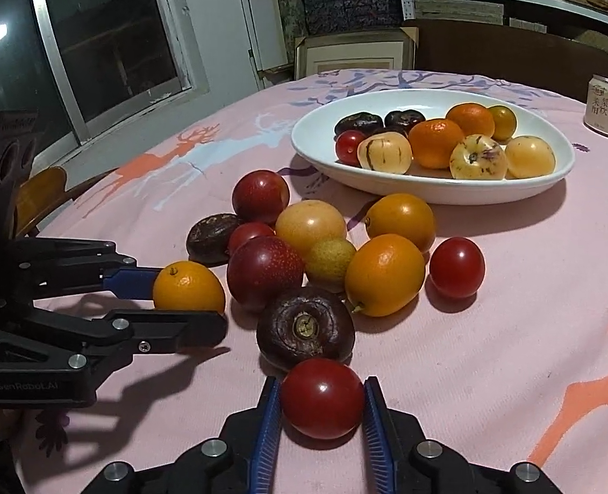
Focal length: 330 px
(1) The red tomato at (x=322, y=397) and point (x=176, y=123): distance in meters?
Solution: 1.491 meters
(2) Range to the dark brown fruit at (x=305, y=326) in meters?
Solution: 0.134 meters
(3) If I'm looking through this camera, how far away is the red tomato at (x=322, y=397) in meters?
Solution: 0.100 meters
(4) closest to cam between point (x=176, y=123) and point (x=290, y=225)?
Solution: Point (x=290, y=225)
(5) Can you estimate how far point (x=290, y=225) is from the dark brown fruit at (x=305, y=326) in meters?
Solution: 0.072 meters
